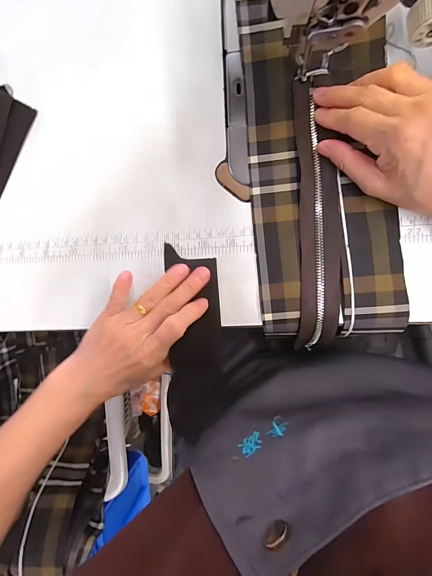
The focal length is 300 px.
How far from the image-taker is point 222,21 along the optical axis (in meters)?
0.26

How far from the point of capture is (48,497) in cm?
35.6

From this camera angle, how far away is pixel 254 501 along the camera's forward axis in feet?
0.55

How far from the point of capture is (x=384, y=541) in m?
0.16

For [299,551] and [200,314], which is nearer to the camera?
[299,551]

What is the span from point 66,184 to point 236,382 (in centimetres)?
30.3

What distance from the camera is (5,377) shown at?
0.49 meters

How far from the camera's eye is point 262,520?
159mm

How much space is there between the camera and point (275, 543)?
0.477ft

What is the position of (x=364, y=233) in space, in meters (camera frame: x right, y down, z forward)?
(0.123, -0.045, 0.244)

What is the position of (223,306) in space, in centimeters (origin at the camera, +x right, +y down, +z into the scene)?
(0.7, 1.7, 26.6)

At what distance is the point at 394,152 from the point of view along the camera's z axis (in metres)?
0.20

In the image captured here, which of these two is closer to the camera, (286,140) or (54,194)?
(286,140)

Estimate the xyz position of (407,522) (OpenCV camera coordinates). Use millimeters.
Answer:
(103, 126, 159)

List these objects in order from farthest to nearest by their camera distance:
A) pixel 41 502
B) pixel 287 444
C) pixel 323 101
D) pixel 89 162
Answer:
pixel 41 502, pixel 89 162, pixel 323 101, pixel 287 444

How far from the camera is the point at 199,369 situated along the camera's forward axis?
0.40 meters

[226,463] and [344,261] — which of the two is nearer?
[226,463]

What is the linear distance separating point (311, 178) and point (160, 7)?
0.692 feet

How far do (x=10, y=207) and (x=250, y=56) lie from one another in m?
0.26

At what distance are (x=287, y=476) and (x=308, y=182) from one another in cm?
21.6

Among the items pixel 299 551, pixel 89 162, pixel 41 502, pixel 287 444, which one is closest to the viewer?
pixel 299 551

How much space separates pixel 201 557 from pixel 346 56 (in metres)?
0.37

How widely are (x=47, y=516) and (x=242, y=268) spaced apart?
1.191 ft
